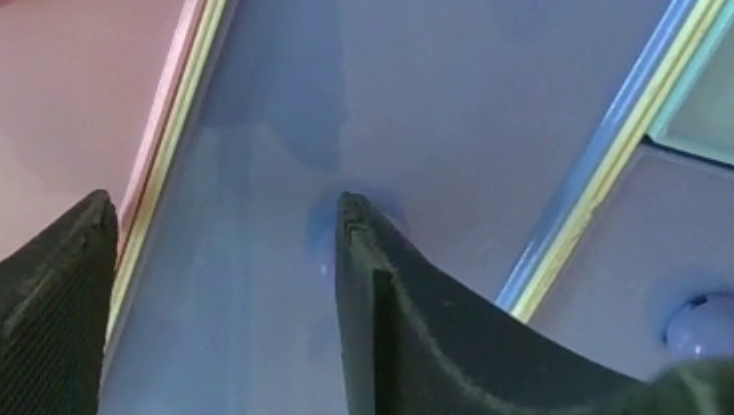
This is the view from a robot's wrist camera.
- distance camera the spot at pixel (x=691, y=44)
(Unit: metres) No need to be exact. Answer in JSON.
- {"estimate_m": 0.15}
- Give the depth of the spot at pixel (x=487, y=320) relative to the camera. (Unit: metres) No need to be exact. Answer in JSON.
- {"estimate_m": 0.09}
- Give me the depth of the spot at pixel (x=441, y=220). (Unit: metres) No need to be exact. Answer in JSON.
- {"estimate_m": 0.17}
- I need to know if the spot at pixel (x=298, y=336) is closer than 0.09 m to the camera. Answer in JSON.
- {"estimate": false}
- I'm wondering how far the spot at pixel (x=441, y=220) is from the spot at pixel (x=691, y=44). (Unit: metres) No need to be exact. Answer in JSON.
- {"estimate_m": 0.05}
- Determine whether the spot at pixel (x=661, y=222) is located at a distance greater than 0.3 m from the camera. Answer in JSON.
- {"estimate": false}
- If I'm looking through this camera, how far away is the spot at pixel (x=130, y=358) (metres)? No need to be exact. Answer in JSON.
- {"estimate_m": 0.17}
